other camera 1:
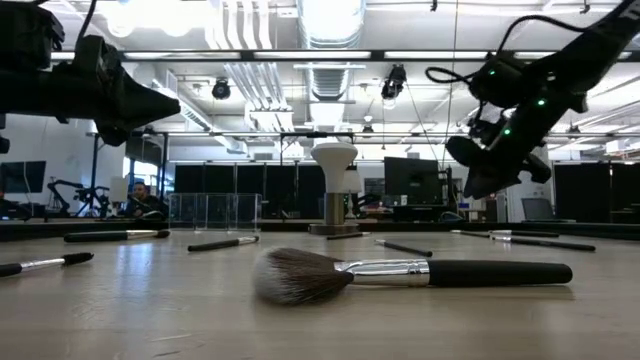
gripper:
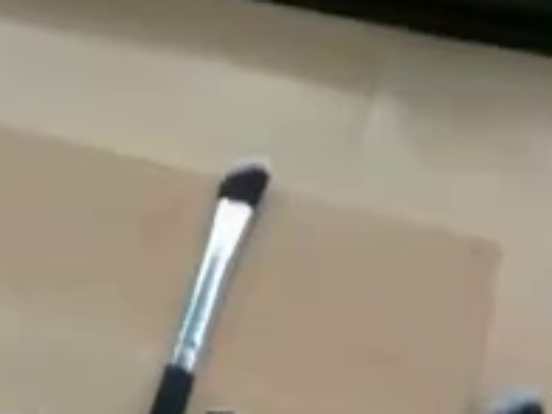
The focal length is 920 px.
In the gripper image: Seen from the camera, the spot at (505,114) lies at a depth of 229 millimeters.
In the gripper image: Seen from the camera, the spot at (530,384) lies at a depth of 194 millimeters.
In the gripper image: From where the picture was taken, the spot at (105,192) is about 207 millimeters away.
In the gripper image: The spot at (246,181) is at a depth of 210 millimeters.
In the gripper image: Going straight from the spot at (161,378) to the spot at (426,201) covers 71 millimeters.
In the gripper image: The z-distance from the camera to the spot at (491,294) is 204 millimeters.
